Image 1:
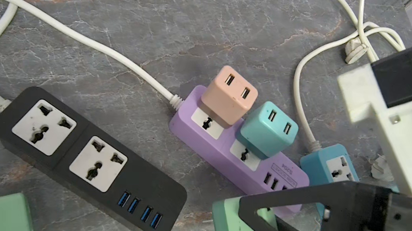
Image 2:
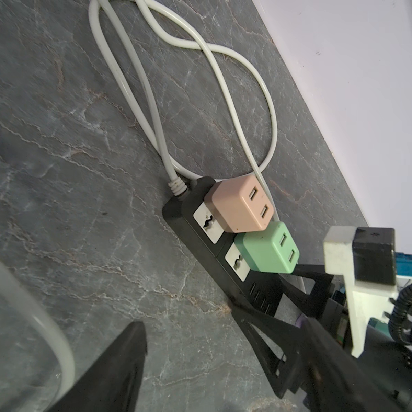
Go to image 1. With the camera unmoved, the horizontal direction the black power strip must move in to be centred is right.
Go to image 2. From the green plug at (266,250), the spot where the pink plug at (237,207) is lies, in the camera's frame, 2.6 centimetres to the left, 3.5 centimetres up and 1.6 centimetres back.
